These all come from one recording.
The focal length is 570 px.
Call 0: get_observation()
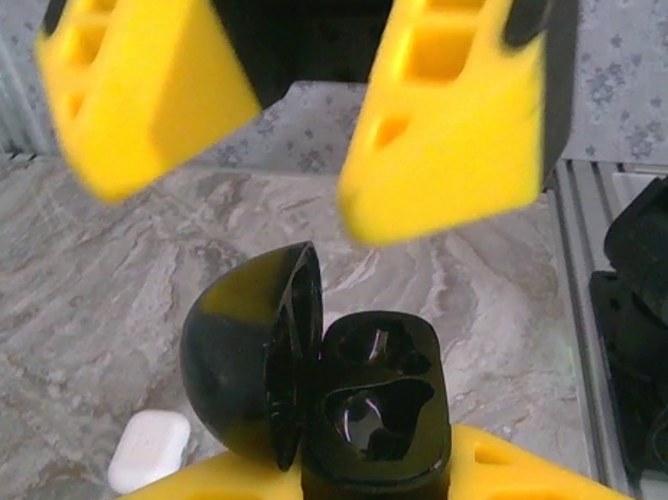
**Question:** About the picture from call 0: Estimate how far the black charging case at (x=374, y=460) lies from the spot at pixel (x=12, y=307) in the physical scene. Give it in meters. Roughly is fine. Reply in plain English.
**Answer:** The spot at pixel (x=12, y=307) and the black charging case at (x=374, y=460) sit about 0.55 metres from each other.

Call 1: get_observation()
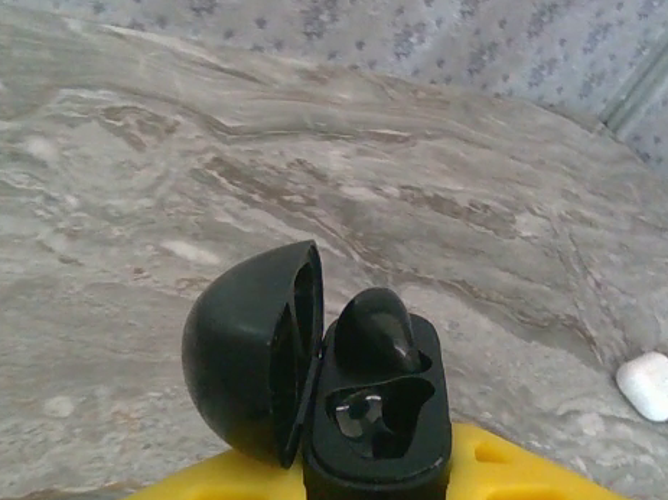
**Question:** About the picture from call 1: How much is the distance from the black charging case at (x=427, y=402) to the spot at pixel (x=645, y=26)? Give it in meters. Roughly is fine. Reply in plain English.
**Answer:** The estimated distance from the spot at pixel (x=645, y=26) to the black charging case at (x=427, y=402) is 0.87 metres.

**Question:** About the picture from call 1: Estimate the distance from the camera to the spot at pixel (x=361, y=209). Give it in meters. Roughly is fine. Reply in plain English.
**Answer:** The camera sees the spot at pixel (x=361, y=209) at a depth of 0.43 metres.

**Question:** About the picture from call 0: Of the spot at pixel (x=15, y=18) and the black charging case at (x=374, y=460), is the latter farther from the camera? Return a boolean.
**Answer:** false

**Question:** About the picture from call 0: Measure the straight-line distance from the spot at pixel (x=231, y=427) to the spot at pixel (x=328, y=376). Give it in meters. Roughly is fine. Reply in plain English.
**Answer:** The vector from the spot at pixel (x=231, y=427) to the spot at pixel (x=328, y=376) has a length of 0.02 metres.

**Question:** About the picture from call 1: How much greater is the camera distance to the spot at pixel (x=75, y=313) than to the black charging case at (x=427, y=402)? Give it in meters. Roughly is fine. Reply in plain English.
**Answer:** The additional distance from the camera to the spot at pixel (x=75, y=313), beyond the black charging case at (x=427, y=402), is 0.20 metres.

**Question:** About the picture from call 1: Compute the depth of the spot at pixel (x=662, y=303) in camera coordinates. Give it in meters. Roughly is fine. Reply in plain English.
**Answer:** The z-distance from the camera to the spot at pixel (x=662, y=303) is 0.51 metres.

